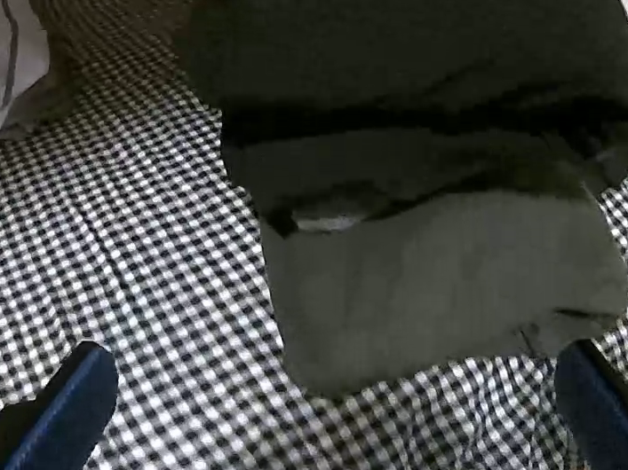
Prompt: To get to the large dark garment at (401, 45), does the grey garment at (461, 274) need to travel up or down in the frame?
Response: up

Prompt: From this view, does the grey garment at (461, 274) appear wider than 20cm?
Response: nope

